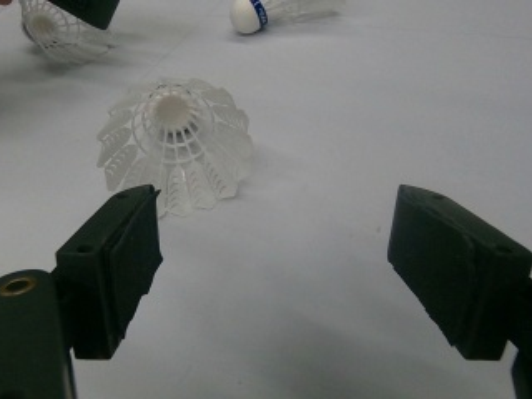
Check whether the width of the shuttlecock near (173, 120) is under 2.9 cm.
No
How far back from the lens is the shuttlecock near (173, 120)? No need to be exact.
16 cm
